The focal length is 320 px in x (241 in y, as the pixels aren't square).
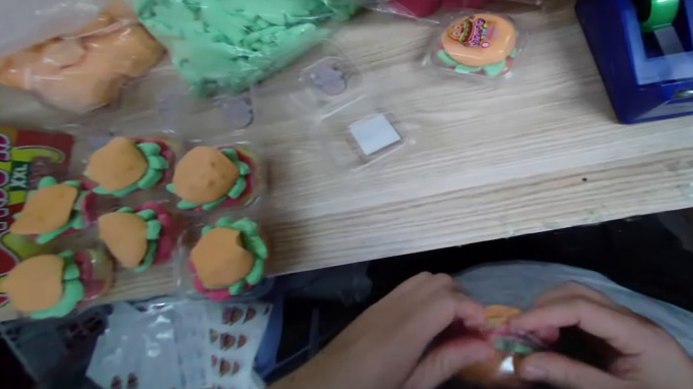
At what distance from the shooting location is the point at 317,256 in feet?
1.071

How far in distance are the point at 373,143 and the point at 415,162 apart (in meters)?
0.046

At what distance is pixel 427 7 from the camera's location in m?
0.252

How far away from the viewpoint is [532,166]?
0.230 m

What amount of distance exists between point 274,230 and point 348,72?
0.676 ft

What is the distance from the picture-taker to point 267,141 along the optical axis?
352mm

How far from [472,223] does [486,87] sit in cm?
15.4

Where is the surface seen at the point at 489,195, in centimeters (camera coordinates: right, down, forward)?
(11.1, 0.6, 24.8)

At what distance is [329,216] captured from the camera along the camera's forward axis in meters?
0.321

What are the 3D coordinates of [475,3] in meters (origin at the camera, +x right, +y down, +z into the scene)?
(0.106, -0.228, 0.233)

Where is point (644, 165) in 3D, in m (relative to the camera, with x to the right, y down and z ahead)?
(0.218, -0.019, 0.189)

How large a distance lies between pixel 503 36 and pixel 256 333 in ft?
2.438

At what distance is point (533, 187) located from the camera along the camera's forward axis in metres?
0.231

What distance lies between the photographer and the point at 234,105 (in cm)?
36.2

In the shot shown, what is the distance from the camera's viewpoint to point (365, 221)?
0.999 ft

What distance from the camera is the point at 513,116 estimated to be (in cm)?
23.3
